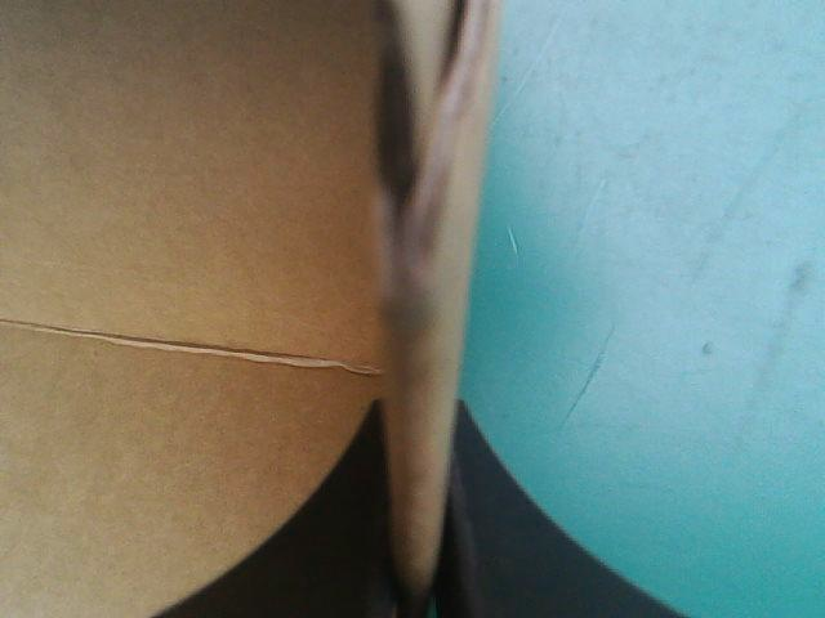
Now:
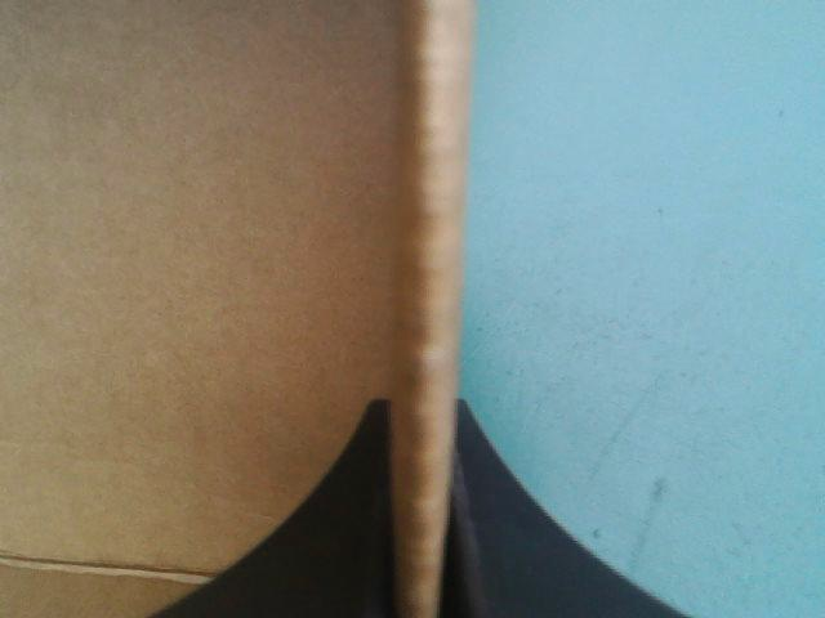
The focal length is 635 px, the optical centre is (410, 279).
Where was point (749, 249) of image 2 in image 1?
out of view
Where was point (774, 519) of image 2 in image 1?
out of view
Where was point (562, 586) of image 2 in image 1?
on the gripper
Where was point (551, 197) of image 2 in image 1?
out of view
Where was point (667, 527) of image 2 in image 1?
[813, 327]
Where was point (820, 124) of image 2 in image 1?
out of view
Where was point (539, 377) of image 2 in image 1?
[606, 140]
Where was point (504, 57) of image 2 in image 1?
out of view
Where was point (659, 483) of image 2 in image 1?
[801, 267]
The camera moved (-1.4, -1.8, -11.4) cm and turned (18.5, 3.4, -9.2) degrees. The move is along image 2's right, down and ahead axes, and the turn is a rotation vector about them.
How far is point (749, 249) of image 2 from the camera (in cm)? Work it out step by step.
Match in image 1: out of view, so can't triangulate
Estimated depth ≈ 34.3 cm
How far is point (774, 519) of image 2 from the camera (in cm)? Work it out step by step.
Match in image 1: out of view, so can't triangulate
Estimated depth ≈ 31.6 cm
